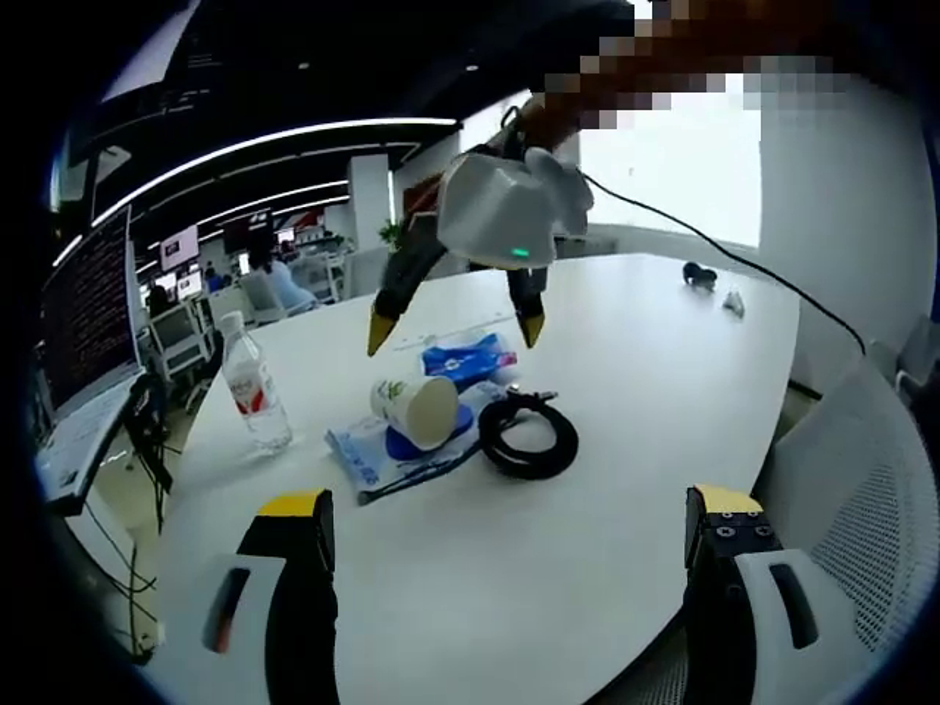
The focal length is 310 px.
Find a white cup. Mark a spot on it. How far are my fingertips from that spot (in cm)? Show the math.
Where the fingertips would meet: at (493, 481), depth ~ 12.4 cm
White cup: at (416, 404), depth ~ 28.7 cm
Ahead = object depth - fingertip depth = 28.7 - 12.4 = 16.3 cm
Right of the fingertips ~ -7.6 cm
Down from the fingertips ~ -1.0 cm
Total distance = sqrt(ahead**2 + right**2 + down**2) = sqrt(16.3**2 + (-7.6)**2 + (-1.0)**2) = 18.0 cm
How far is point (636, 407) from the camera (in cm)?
36.7
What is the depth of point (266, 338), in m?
0.730
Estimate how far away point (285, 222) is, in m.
5.118
